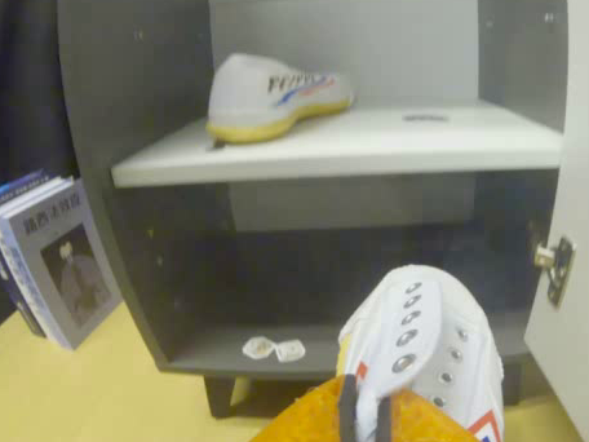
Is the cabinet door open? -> Yes, the cabinet door is open.
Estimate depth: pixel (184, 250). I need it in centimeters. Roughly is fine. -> 42
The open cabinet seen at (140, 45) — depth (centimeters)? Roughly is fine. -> 32
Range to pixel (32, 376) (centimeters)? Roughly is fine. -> 50
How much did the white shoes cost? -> The photo can't show what the shoes cost, so I can't tell.
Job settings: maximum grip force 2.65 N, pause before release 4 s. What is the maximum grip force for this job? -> 2.65 N
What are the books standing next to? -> The books are standing next to the grey cabinet.
